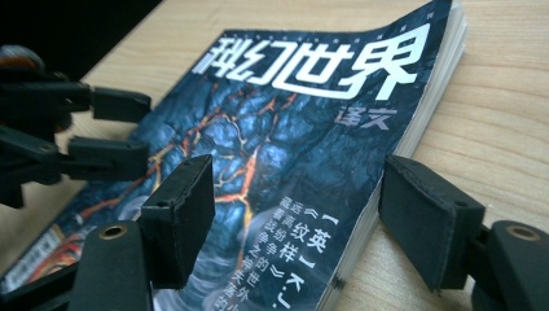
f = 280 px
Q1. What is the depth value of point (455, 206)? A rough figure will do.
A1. About 6 cm.

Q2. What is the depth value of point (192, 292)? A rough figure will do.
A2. About 12 cm.

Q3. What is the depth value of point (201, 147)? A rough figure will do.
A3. About 17 cm.

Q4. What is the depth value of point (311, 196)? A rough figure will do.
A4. About 12 cm.

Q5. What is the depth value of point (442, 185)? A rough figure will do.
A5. About 7 cm.

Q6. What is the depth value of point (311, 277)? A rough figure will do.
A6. About 10 cm.

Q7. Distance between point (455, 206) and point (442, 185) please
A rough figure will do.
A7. About 1 cm.

